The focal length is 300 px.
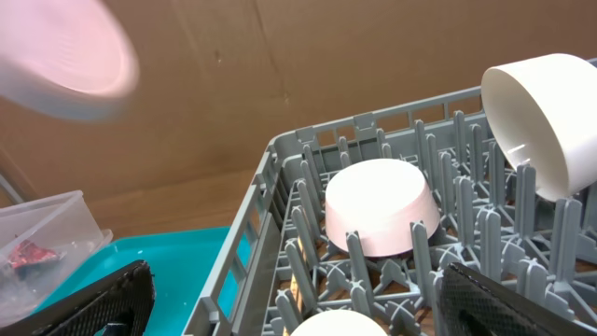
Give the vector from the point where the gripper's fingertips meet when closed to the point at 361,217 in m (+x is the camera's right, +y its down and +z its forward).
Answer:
(0.059, 0.010, 0.177)

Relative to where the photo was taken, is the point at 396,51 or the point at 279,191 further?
the point at 396,51

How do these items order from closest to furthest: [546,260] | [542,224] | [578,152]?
1. [578,152]
2. [546,260]
3. [542,224]

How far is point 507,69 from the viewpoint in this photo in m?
0.224

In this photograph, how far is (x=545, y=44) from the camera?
485 millimetres

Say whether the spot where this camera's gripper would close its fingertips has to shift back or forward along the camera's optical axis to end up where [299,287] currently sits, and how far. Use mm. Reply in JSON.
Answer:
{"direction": "forward", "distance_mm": 176}

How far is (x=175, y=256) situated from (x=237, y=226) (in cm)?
21.2

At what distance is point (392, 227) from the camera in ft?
0.866

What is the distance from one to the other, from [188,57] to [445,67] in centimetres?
47.2

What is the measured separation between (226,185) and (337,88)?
29.6 centimetres

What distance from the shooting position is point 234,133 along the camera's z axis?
0.640m

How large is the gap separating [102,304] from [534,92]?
0.855 feet

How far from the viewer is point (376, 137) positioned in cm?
47.0

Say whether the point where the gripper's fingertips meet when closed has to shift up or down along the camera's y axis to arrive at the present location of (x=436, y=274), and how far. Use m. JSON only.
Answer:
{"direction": "down", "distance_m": 0.054}

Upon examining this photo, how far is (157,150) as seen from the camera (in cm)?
69.0

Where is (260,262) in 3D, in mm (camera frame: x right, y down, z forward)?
(-37, 101, 320)

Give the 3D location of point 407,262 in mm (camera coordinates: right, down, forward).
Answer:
(108, 93, 293)

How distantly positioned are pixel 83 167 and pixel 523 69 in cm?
87.4

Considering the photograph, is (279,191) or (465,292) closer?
(465,292)

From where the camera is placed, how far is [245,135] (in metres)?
0.639

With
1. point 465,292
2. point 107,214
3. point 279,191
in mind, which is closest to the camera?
point 465,292

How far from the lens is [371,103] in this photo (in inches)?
22.38

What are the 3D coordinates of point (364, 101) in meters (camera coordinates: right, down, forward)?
(0.129, -0.123, 0.569)

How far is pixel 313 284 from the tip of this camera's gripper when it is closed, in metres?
0.232

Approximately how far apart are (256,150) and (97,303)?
586 mm

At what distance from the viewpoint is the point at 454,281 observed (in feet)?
0.287
